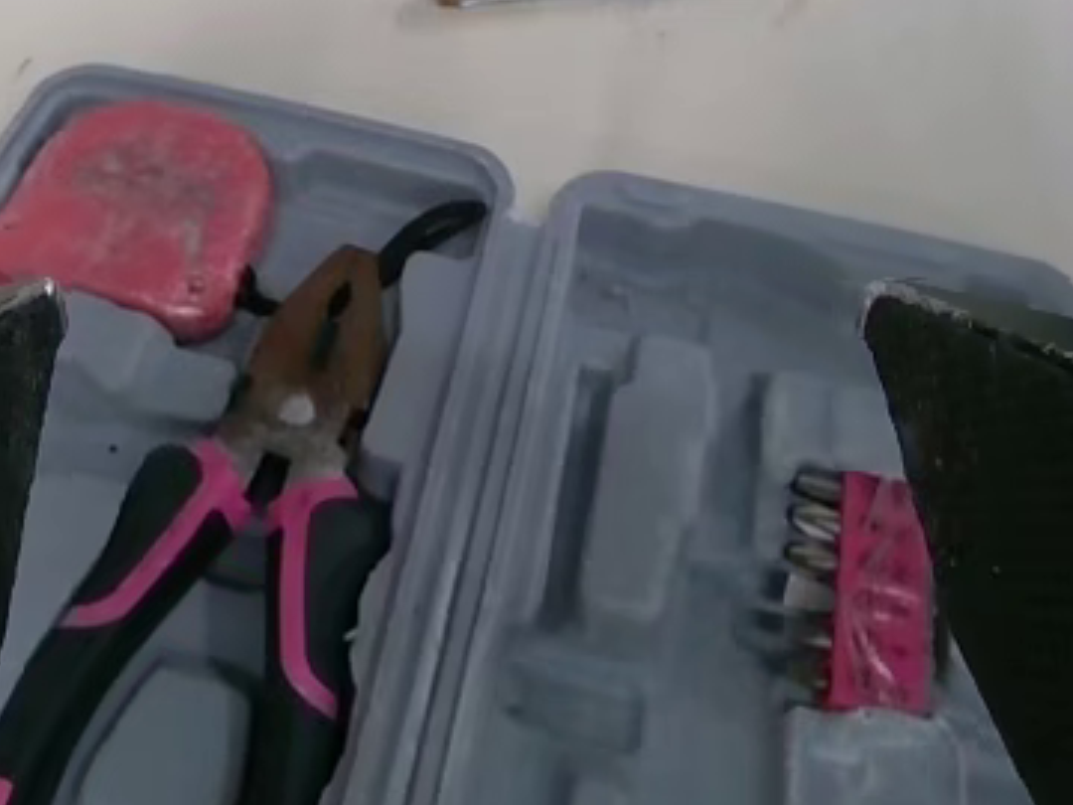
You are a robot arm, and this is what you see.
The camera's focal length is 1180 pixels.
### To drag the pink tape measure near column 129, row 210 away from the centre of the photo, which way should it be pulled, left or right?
left

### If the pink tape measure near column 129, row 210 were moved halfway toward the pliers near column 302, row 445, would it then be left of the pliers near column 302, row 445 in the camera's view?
yes

